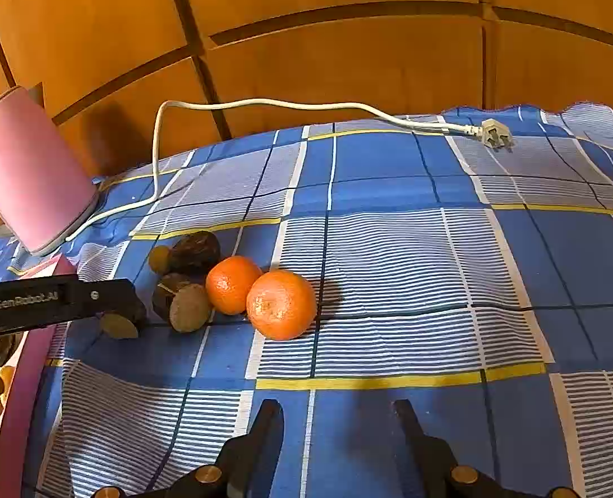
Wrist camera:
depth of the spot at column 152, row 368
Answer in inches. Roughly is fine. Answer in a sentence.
The spot at column 152, row 368 lies at roughly 8 inches from the camera.

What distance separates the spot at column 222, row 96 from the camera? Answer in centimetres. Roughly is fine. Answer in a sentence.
The spot at column 222, row 96 lies at roughly 47 centimetres from the camera.

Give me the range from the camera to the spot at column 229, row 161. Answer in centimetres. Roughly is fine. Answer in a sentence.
Looking through the camera, the spot at column 229, row 161 is about 43 centimetres away.

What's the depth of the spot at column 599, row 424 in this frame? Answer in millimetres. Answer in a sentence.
Measured from the camera, the spot at column 599, row 424 is 112 millimetres away.

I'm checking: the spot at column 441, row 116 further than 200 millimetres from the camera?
Yes.

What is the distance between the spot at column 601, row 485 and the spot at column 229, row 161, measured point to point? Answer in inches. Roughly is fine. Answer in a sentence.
The straight-line distance between the spot at column 601, row 485 and the spot at column 229, row 161 is 19 inches.

